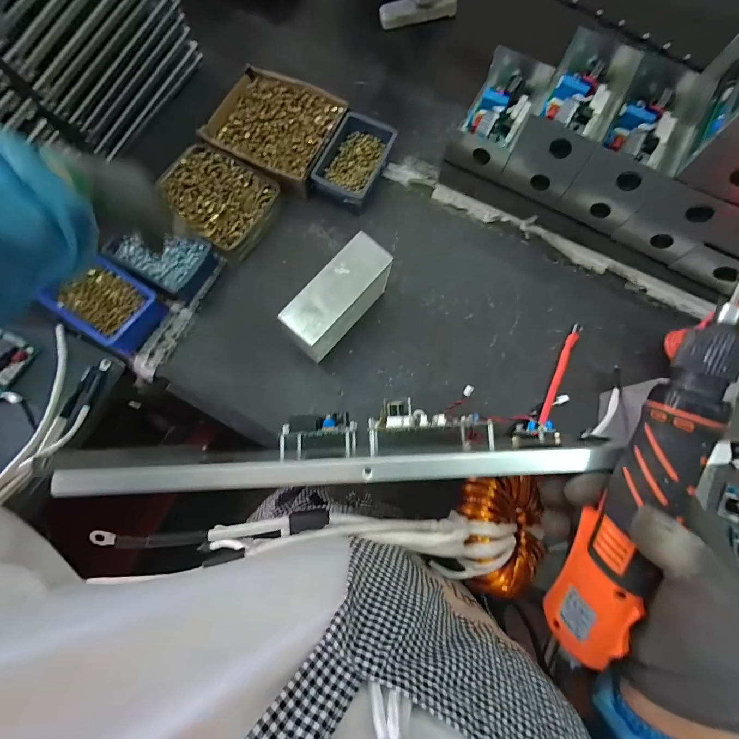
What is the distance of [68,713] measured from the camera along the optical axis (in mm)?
117

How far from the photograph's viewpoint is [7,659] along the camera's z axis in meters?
0.123

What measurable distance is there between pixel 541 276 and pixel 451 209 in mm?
189

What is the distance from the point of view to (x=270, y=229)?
0.637 meters

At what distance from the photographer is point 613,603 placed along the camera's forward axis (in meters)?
0.238

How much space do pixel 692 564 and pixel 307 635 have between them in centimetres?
20.8

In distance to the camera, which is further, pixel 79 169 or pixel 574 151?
pixel 574 151

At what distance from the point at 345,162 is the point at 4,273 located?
0.523 m

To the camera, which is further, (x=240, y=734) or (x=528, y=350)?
(x=528, y=350)

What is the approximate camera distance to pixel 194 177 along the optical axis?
620mm

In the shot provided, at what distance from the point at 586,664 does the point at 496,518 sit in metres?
0.101

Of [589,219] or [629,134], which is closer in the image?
[629,134]

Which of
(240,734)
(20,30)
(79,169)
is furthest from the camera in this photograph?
(20,30)

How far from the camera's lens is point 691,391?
0.734 feet

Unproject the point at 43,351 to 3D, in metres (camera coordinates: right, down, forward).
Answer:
(-0.494, -0.027, 0.575)

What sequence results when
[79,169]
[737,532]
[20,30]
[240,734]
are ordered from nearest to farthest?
1. [240,734]
2. [79,169]
3. [20,30]
4. [737,532]

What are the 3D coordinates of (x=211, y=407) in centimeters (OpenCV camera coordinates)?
(-24.0, 5.8, 57.5)

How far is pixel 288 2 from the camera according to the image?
0.780 m

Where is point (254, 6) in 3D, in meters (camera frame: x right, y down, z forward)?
(-0.238, -0.752, 0.786)

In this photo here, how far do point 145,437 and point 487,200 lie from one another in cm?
95.8

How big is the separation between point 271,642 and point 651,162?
0.783 metres

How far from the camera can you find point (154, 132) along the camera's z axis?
69.5 cm

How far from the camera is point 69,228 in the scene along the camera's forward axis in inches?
10.66
